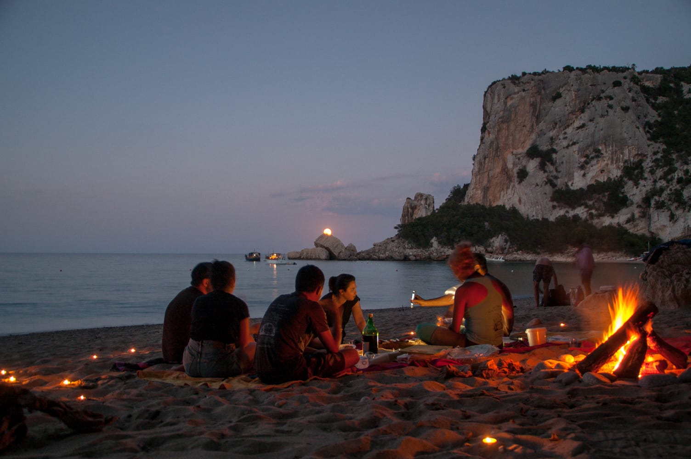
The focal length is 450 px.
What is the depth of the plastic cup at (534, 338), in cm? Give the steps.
Opposite edges: (525, 332), (546, 332)
Physical size: about 25.4 cm
Size in pixels = 546 - 525 = 21 px
Distance = focal length * physical size / size in pixels = 450 * 25.4 / 21 = 544.3 cm
